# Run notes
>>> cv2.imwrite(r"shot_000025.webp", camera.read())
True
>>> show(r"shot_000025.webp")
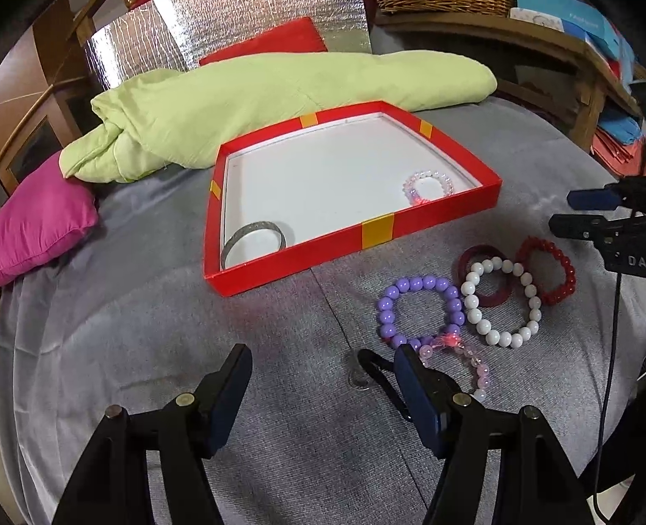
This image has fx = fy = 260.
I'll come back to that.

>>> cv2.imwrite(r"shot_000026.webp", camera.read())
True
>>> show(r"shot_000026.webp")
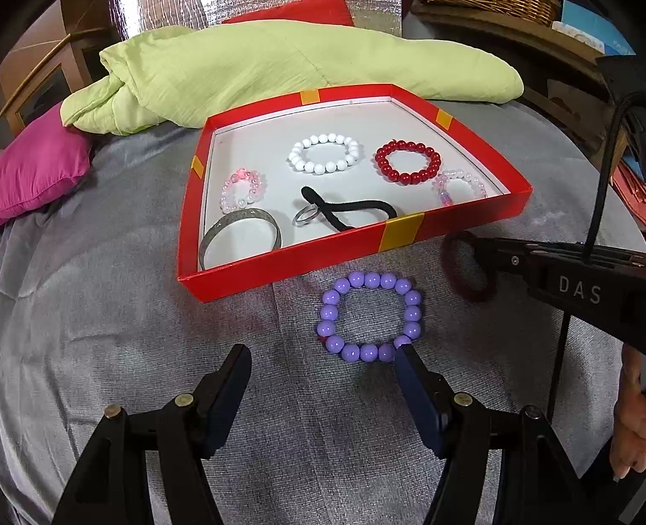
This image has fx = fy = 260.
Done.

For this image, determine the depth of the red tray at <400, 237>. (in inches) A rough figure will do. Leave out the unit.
6
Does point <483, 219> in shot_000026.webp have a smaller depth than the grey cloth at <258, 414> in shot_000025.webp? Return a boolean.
False
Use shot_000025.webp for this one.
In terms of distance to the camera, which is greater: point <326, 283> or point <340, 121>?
point <340, 121>
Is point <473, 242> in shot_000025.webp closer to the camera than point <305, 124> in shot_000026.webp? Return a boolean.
True
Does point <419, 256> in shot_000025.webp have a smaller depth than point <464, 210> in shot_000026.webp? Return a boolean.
False
